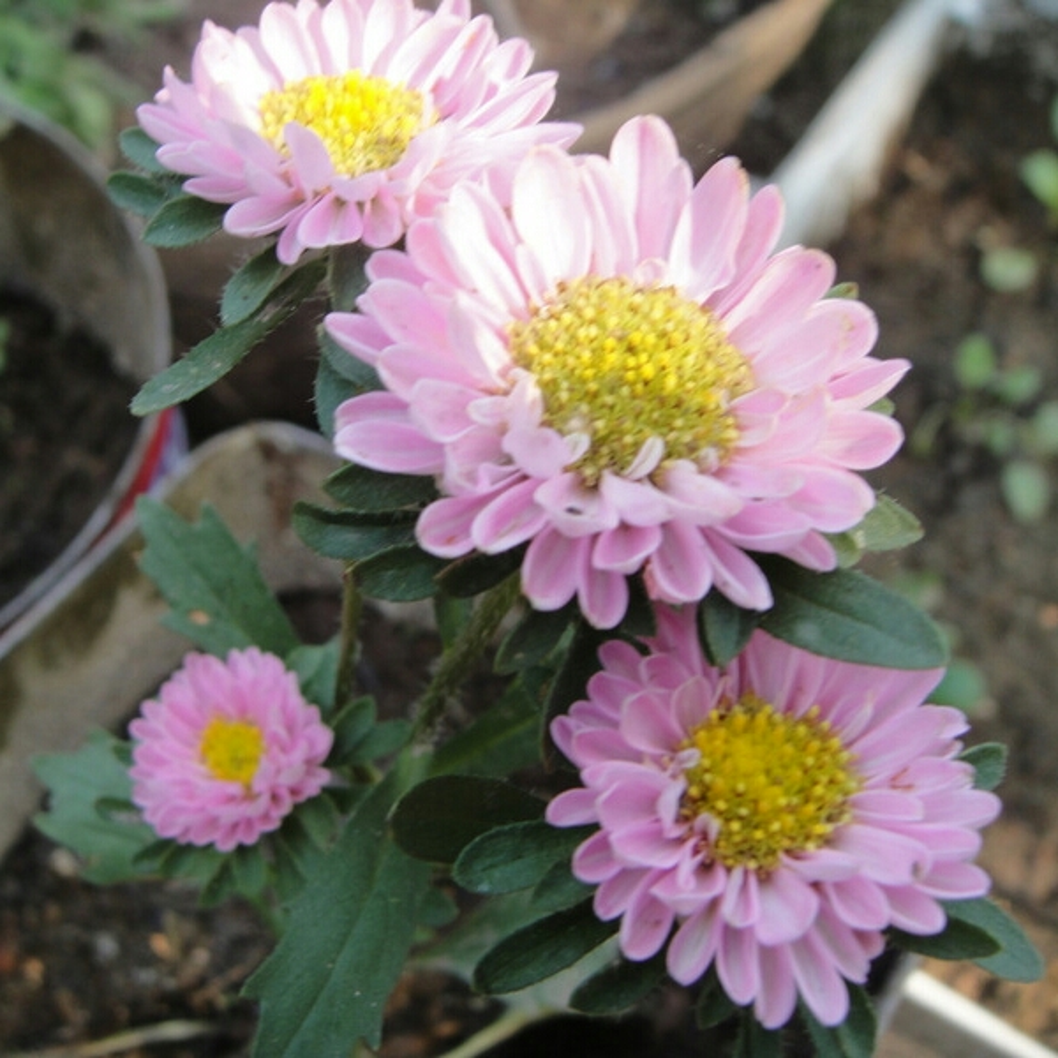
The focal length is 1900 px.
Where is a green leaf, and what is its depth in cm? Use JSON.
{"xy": [341, 942], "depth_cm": 23.2}
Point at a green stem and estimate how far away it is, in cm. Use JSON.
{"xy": [464, 655], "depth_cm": 22.0}
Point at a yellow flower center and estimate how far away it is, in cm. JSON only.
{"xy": [633, 372], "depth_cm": 19.8}
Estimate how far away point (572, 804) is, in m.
0.198
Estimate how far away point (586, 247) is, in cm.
19.8
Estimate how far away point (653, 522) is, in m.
0.181
